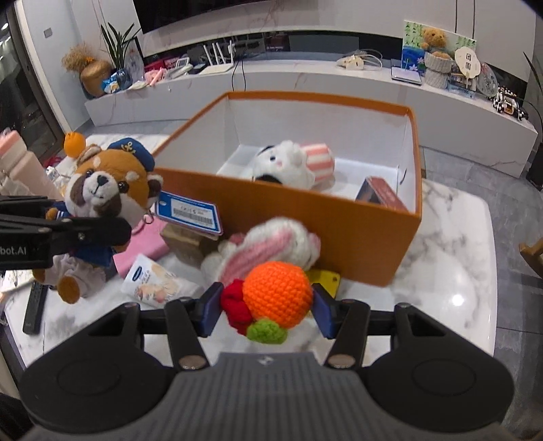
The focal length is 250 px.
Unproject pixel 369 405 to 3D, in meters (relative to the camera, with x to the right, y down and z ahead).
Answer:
(0.021, 0.036, 0.039)

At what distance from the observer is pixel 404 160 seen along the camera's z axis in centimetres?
30.3

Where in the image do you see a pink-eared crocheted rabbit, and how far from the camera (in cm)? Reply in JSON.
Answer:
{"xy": [268, 244], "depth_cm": 18.9}

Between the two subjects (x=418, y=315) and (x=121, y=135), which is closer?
(x=418, y=315)

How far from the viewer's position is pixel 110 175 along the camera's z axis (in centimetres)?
14.3

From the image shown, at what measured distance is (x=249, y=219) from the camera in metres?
0.25

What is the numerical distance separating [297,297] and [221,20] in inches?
64.85

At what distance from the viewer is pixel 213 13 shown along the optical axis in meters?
1.09

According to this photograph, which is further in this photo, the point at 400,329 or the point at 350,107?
the point at 350,107

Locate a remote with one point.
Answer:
(34, 307)

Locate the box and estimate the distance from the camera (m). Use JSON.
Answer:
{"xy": [339, 234], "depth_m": 0.214}

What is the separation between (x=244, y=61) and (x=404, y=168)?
134.2 centimetres

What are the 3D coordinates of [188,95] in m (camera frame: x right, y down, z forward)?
(-0.495, -0.828, 1.381)

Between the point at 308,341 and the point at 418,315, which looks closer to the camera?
the point at 418,315

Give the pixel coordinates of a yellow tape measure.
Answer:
(326, 280)

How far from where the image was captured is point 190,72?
1.32 m

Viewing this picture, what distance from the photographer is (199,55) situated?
1.34 metres

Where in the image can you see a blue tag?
(190, 212)

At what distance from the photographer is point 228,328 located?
0.25m

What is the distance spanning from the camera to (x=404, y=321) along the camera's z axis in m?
0.07

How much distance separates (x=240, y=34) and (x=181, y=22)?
44.8 cm

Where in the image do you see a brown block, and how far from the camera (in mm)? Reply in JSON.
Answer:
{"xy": [187, 239], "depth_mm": 261}

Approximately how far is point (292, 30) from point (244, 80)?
408mm
